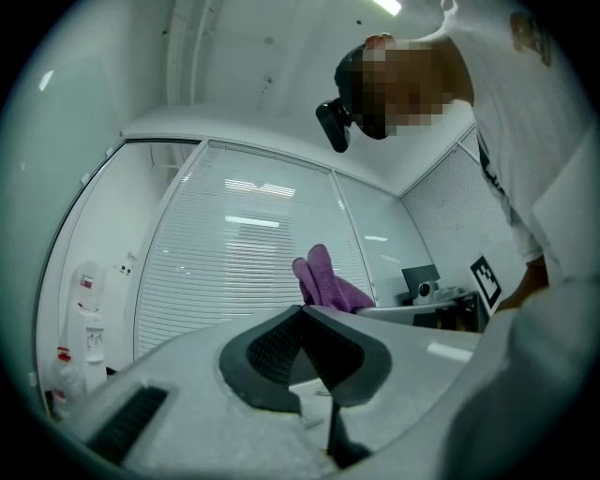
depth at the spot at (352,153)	205.6 cm.
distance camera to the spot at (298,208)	96.9 cm.
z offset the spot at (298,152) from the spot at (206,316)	90.5 cm.
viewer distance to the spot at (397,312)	9.9 cm.
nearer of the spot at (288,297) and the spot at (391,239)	The spot at (288,297).
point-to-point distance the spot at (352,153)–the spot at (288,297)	239.5 cm.
